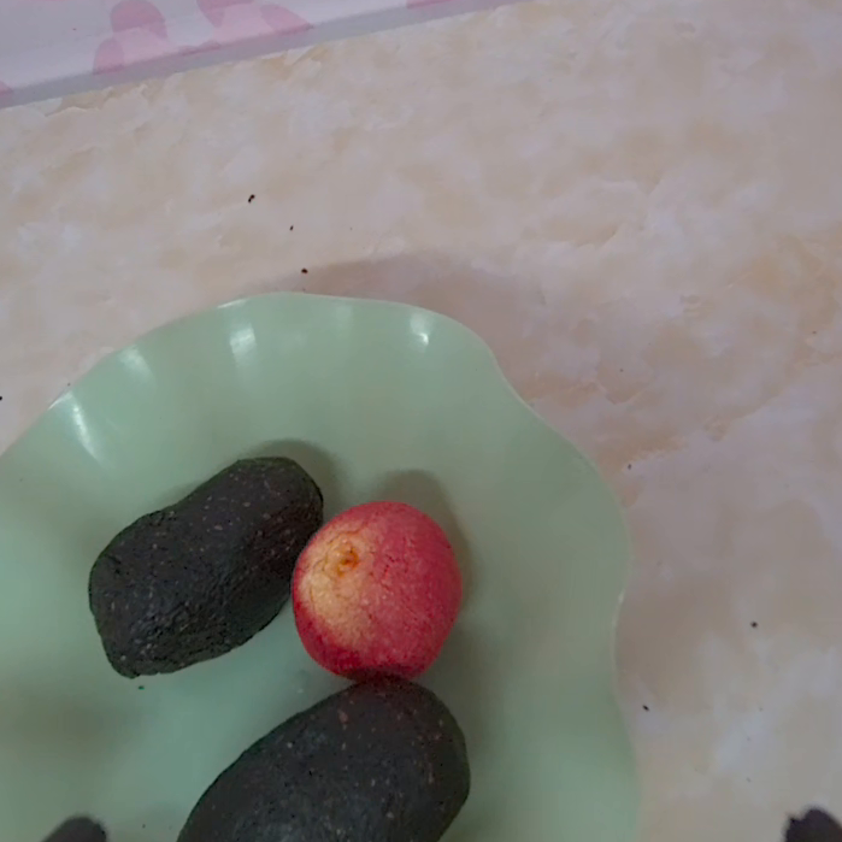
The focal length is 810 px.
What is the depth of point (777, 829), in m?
0.235
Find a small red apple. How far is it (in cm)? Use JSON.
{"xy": [375, 584], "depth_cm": 24.7}
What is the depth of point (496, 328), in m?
0.330
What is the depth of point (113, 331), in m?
0.375
